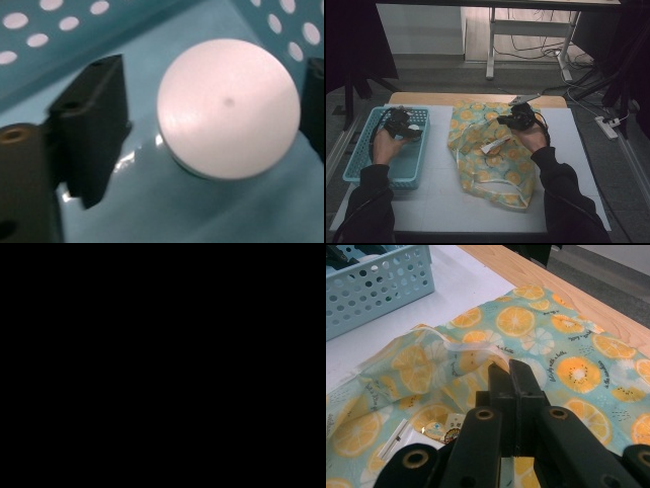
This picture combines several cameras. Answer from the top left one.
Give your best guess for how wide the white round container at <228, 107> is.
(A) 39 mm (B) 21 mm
A
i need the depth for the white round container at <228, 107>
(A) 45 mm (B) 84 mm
B
